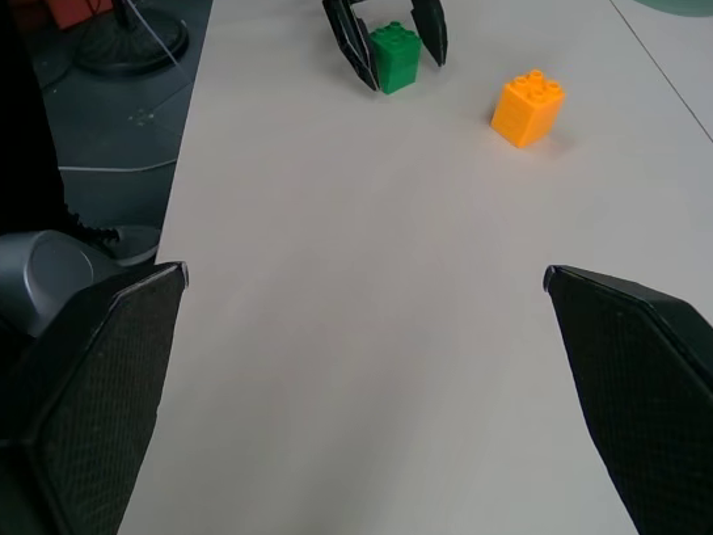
**What's the distance from my viewpoint to the spot at pixel (666, 403)? A rough figure will do.**
It's 7 cm away.

**closer one? the spot at pixel (420, 63) / the spot at pixel (662, 320)**
The spot at pixel (662, 320), by the look of it.

**Please compute the straight-line distance between the spot at pixel (679, 479) and the spot at pixel (687, 102). A rough figure will do.**
The distance is about 43 cm.

**closest to cam between the spot at pixel (679, 479) and the spot at pixel (341, 264)?**
The nearer one is the spot at pixel (679, 479).

